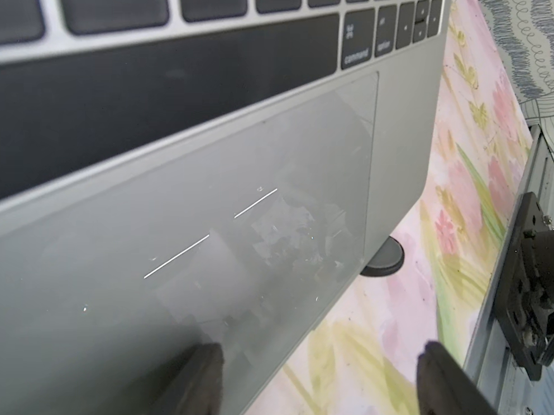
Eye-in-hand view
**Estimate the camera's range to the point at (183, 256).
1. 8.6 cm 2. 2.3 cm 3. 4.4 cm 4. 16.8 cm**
1

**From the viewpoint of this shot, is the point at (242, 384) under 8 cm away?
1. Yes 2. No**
2

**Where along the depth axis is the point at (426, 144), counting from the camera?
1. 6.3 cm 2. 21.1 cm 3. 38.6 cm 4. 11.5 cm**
2

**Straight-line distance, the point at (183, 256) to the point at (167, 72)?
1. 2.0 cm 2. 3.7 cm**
2

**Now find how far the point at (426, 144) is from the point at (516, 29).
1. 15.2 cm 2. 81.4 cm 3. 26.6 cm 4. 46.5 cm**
4

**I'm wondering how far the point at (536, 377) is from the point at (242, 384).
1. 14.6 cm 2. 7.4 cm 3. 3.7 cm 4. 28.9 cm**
4

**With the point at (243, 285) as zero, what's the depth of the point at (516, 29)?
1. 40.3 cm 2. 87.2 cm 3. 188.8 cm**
1

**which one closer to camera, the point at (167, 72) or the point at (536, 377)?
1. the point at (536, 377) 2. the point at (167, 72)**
2

